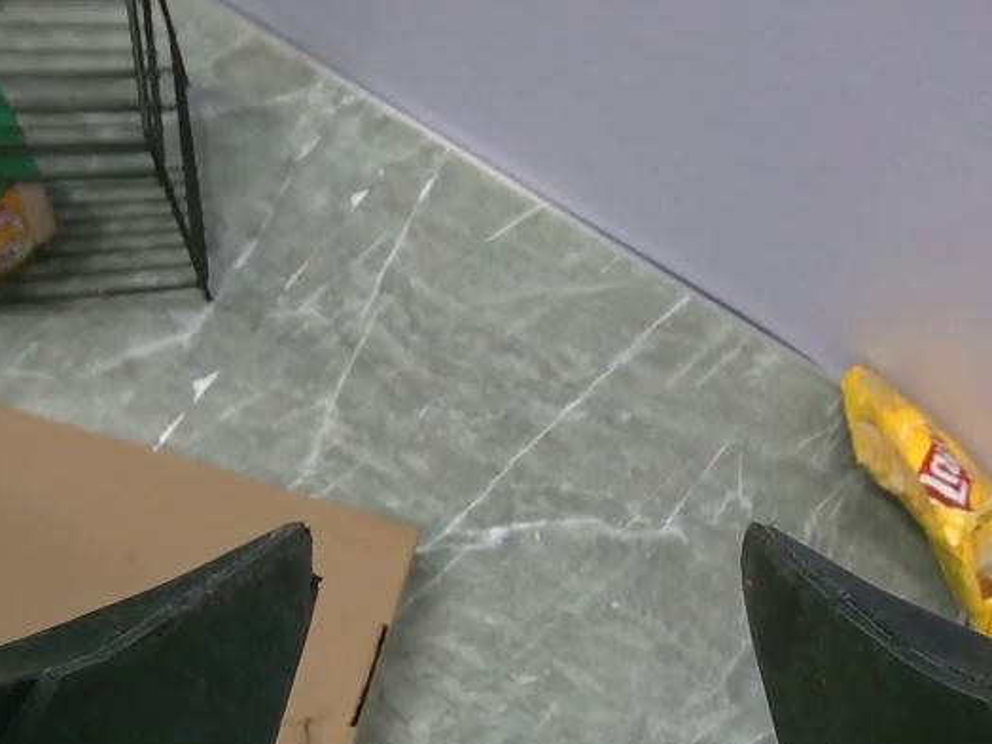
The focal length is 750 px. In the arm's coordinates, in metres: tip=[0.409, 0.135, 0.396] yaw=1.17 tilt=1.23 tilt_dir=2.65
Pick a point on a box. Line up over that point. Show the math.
Box: pixel (59, 519)
Where the gripper would land: (414, 664)
Error right in the picture ≈ -0.208 m
Error up in the picture ≈ 0.071 m
Picture right, in the arm's axes = (cos(yaw), sin(yaw)) = (cos(1.17), sin(1.17)) = (0.390, 0.921)
Picture up, in the arm's axes = (-sin(yaw), cos(yaw)) = (-0.921, 0.390)
Move = error right × picture right + error up × picture up = -0.208 × (0.390, 0.921) + 0.071 × (-0.921, 0.390) = (-0.147, -0.164) m
New position = tip + move = (0.409, 0.135) + (-0.147, -0.164) = (0.262, -0.029) m
Distance to move = √((-0.147)² + (-0.164)²) = 0.220 m
Lined up before moving (within 0.02 m)? 0.220 ≥ 0.02, so no
